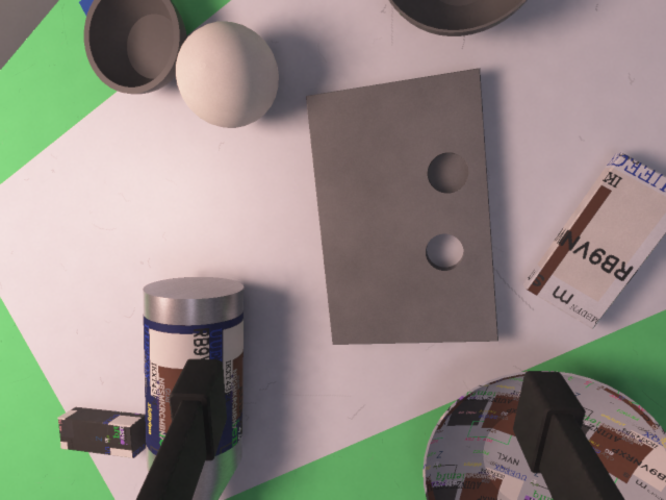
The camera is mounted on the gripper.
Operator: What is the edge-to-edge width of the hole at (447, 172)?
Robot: 22 mm
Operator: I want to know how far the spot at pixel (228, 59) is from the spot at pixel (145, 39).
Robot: 101 mm
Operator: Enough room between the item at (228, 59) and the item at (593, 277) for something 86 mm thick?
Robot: yep
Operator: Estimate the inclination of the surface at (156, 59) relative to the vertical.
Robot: 90°
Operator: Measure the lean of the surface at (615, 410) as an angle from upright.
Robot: 50°
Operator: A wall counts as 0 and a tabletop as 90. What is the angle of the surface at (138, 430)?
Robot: 0°
